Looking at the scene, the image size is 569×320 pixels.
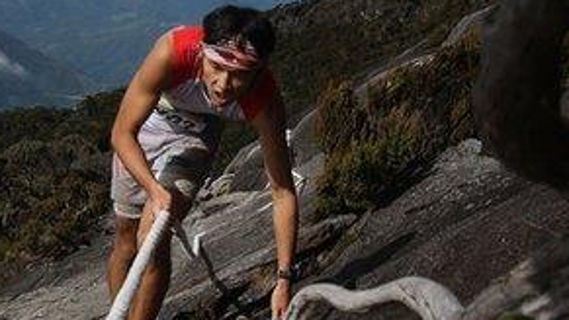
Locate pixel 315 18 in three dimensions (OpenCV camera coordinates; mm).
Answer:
(1774, -8093, 54642)

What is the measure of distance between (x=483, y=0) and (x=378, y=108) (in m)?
23.8

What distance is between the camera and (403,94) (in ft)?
37.0

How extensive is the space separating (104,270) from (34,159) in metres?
13.9

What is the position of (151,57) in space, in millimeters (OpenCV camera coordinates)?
(-760, -592, 5599)

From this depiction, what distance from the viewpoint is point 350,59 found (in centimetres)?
4317

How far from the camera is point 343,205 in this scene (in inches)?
364

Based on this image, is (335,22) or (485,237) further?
(335,22)

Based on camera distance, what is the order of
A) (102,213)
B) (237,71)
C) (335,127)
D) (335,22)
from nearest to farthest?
(237,71)
(335,127)
(102,213)
(335,22)

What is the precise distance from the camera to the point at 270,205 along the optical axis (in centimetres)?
1093

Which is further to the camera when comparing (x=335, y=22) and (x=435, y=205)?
(x=335, y=22)

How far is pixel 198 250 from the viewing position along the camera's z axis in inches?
300

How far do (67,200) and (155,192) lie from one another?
13.4m

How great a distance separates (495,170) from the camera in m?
8.33

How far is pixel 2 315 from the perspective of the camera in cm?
1129

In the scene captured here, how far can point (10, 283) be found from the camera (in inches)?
548

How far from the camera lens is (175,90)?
6.06m

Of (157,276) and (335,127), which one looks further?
(335,127)

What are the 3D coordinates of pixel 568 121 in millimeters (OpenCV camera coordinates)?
(1052, -138, 3494)

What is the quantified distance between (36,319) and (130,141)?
5.13 meters

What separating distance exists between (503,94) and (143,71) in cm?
282

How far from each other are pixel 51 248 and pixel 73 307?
5185 millimetres

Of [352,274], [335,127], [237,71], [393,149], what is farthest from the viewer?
[335,127]
